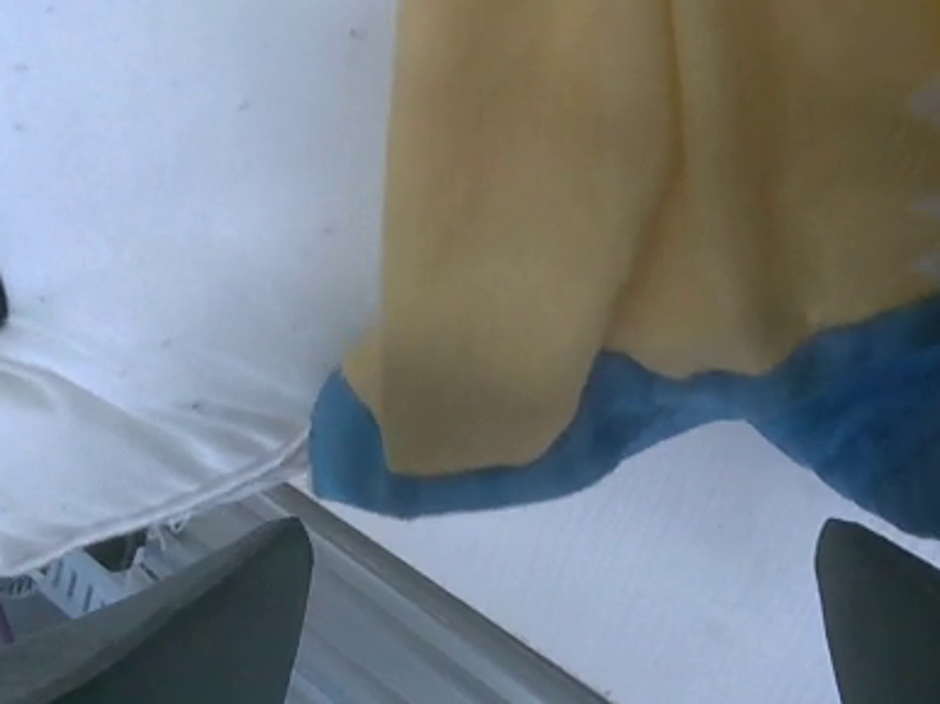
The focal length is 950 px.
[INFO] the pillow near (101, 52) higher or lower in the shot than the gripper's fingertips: higher
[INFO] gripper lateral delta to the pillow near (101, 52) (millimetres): left: 55
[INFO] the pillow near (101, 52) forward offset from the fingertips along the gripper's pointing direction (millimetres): 28
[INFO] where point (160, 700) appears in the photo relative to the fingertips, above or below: below
